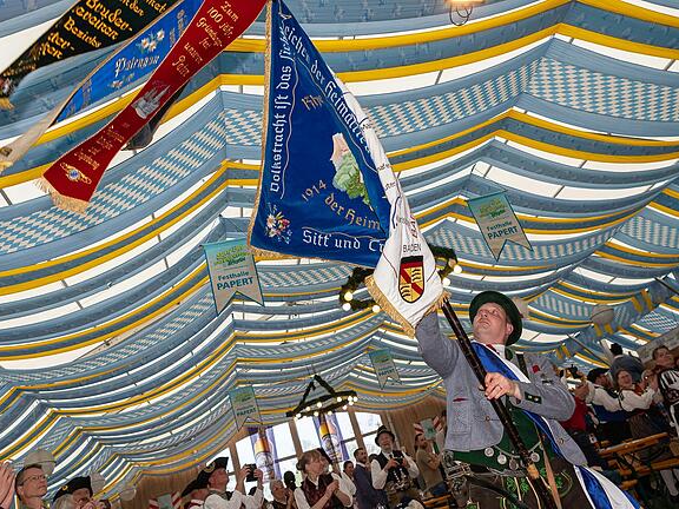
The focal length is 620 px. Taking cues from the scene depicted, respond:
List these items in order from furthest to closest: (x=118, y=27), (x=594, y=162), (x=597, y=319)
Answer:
1. (x=597, y=319)
2. (x=594, y=162)
3. (x=118, y=27)

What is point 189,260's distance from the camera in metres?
8.22

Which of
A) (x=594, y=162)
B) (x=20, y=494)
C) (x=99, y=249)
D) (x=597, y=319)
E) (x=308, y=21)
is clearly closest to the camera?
(x=20, y=494)

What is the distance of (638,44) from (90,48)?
5.38 meters

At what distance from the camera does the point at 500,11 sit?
5444 millimetres

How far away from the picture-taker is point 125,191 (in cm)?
586

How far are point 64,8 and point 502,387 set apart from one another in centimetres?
330

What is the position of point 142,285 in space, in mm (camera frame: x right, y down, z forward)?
(-2546, 403, 7962)

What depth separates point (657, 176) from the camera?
901 cm

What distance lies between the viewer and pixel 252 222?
105 inches

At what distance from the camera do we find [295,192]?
2.67 m

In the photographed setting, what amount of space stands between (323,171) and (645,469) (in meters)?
4.94

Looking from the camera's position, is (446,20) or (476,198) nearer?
(446,20)

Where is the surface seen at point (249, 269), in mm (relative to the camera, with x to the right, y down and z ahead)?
(-1091, 179, 7484)

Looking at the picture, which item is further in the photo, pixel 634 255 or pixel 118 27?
pixel 634 255

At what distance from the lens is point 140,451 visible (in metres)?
17.4

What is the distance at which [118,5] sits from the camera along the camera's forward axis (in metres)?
2.70

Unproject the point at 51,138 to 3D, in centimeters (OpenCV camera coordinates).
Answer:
(-213, -86, 456)

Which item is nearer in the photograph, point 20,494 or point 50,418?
point 20,494

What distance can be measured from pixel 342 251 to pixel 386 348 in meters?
15.1

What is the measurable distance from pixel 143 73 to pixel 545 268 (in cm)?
999

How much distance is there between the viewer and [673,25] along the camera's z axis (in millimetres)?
5850

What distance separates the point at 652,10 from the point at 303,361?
1133cm
